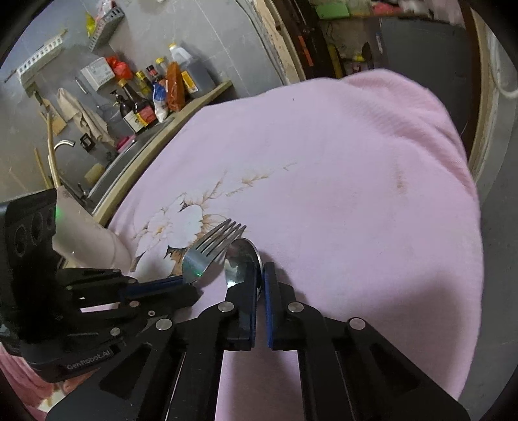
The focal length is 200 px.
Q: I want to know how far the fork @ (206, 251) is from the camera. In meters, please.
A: About 0.144 meters from the camera.
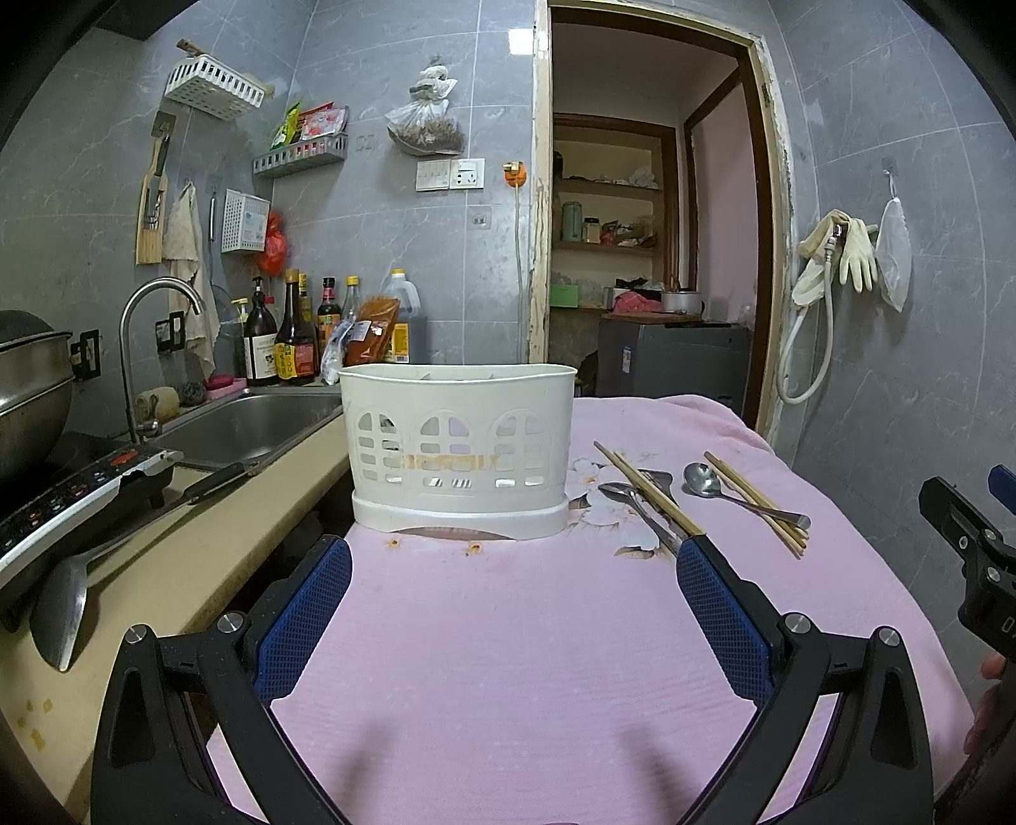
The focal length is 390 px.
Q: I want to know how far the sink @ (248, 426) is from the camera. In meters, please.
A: About 0.711 meters from the camera.
